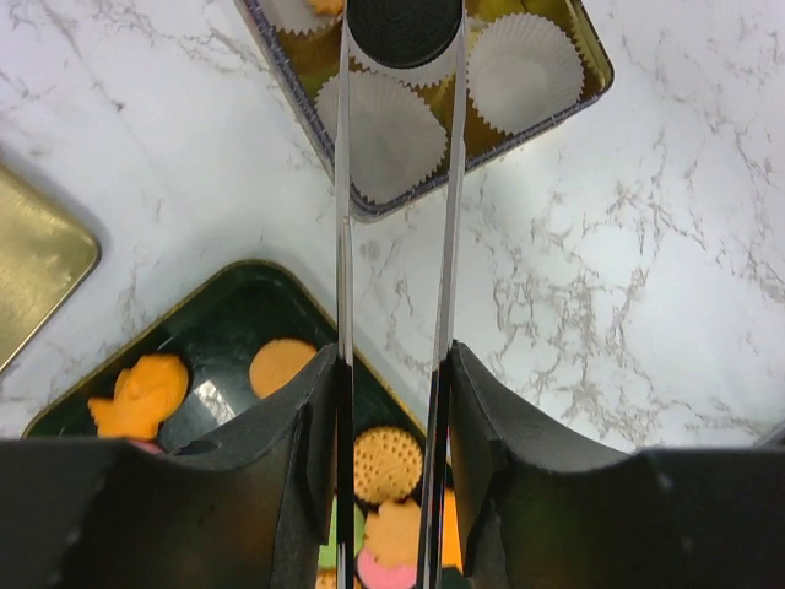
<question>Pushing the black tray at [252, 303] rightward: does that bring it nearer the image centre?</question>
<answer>Yes.</answer>
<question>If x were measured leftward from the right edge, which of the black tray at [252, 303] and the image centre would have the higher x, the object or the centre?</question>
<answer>The object.</answer>
